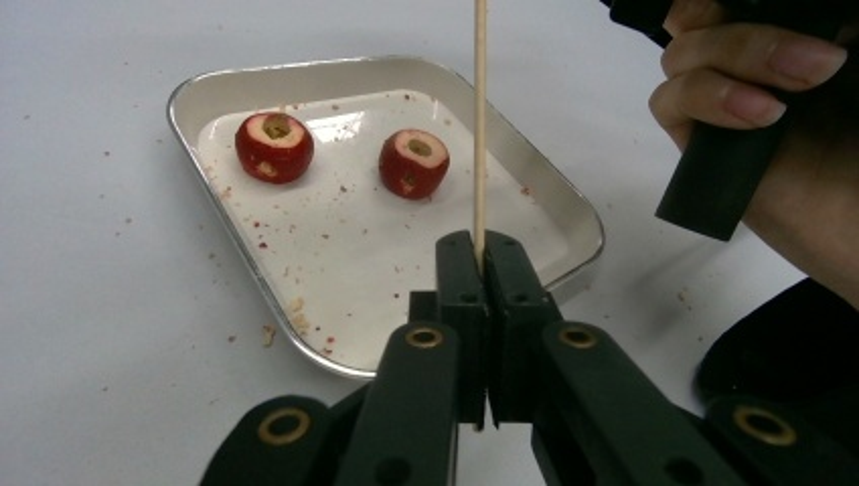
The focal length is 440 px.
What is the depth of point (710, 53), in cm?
12.8
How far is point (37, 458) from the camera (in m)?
0.105
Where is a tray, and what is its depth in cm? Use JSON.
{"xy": [335, 239], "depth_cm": 16.8}
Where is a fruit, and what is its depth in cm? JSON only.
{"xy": [272, 136], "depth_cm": 17.5}
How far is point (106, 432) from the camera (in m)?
0.112
